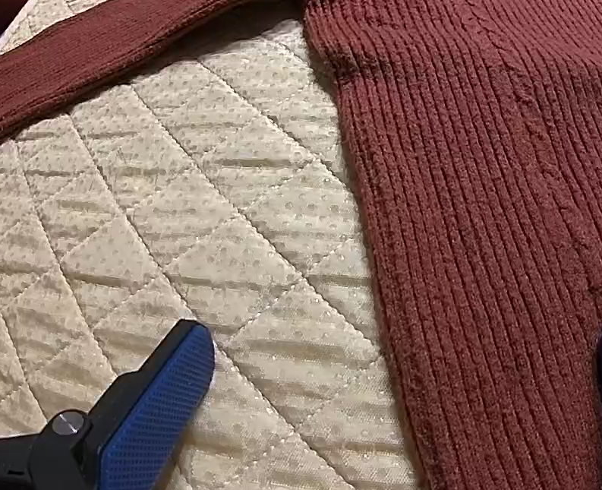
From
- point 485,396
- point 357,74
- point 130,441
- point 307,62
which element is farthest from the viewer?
point 307,62

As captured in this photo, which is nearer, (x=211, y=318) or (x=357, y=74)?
(x=211, y=318)

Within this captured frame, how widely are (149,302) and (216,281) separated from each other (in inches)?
0.91

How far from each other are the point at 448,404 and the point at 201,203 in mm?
100

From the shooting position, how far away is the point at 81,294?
5.69 inches

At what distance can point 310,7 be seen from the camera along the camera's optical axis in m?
0.190

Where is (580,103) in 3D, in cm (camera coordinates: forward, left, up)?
(13.5, -9.6, 4.8)

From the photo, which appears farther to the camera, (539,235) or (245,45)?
(245,45)

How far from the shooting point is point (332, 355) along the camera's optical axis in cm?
12.3

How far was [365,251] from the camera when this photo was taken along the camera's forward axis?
0.136m

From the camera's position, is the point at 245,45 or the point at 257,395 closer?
the point at 257,395

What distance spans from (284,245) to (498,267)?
63 mm

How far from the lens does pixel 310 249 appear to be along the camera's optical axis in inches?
5.51

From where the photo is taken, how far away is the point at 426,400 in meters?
0.107

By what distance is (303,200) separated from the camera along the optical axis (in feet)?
0.489

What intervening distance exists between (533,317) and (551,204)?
3.6cm

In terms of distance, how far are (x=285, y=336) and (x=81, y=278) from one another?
75 millimetres

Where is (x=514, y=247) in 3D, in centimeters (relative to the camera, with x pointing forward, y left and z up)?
(11.8, -5.8, -0.2)

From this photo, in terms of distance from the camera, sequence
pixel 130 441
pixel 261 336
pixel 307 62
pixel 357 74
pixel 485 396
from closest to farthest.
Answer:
pixel 130 441 → pixel 485 396 → pixel 261 336 → pixel 357 74 → pixel 307 62

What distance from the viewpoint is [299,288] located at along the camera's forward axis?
13.4 centimetres

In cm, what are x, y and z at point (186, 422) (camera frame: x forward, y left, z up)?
(10.9, 3.0, -4.4)

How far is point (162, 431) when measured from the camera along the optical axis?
97 millimetres
